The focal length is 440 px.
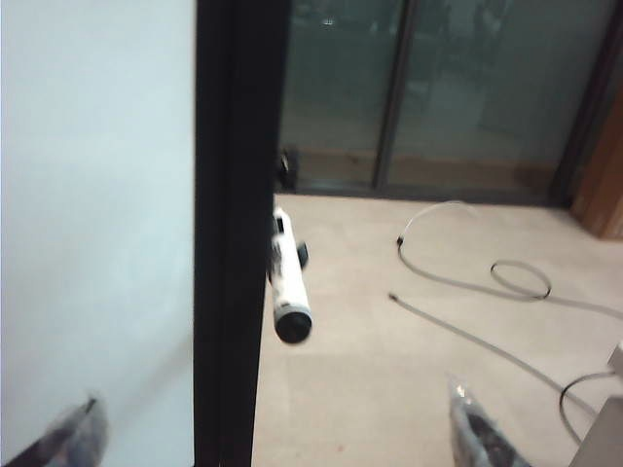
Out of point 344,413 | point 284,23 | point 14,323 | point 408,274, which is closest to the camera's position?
point 284,23

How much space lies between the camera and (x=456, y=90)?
236.6 centimetres

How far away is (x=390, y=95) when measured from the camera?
7.586 feet

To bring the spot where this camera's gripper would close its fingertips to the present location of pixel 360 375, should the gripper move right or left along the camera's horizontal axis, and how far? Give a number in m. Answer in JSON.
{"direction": "right", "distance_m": 0.138}

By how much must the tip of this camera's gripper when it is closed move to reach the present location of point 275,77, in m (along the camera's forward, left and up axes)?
(0.075, 0.007, 0.097)

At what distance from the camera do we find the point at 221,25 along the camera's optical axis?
0.169 metres

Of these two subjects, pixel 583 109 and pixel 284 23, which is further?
pixel 583 109

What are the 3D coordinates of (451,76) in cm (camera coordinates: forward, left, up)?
(232.3, -70.1, 81.5)

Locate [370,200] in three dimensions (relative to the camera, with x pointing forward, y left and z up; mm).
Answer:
(2542, -306, 180)

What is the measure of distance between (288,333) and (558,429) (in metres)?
1.346

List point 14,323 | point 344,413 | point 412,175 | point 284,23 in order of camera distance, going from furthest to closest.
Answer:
point 412,175
point 344,413
point 14,323
point 284,23

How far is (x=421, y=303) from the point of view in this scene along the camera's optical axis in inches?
66.70

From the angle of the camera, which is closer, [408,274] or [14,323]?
[14,323]

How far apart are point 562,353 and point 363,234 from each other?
96.5 cm

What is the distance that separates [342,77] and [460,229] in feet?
3.302

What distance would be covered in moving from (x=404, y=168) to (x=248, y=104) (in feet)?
8.014

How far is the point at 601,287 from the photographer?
1.988 meters

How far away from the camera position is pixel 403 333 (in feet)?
4.969

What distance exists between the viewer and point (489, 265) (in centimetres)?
203.8

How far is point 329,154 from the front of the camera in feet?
7.998

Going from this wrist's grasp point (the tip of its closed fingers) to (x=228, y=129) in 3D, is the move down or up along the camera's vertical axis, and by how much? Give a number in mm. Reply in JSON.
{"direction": "up", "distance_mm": 79}

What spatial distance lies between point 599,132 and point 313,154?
1.628 metres

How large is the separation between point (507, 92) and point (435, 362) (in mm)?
1677

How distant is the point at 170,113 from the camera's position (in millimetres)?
188

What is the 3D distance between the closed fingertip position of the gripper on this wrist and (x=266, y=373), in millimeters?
1250

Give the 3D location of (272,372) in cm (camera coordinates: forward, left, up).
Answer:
(128.4, 13.0, -40.6)

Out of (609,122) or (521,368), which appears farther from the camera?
(609,122)
